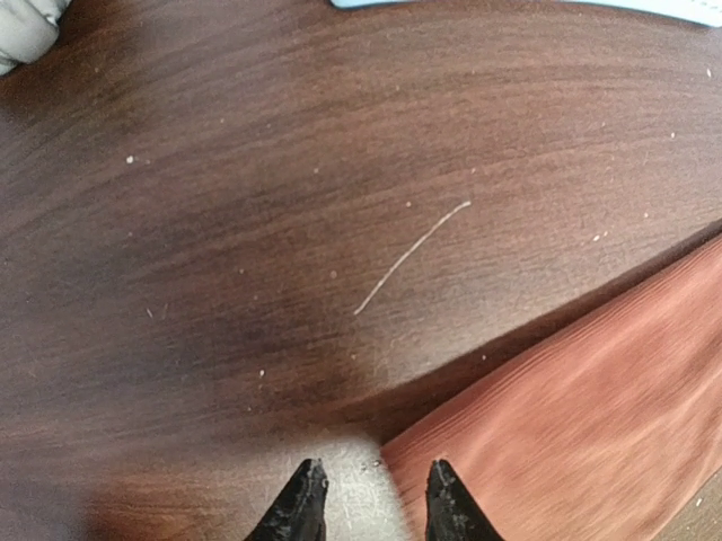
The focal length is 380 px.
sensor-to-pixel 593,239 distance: 133mm
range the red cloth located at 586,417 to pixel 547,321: 48mm
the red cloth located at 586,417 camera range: 134mm
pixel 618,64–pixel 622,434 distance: 174mm
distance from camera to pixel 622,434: 136mm
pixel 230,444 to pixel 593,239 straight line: 158mm
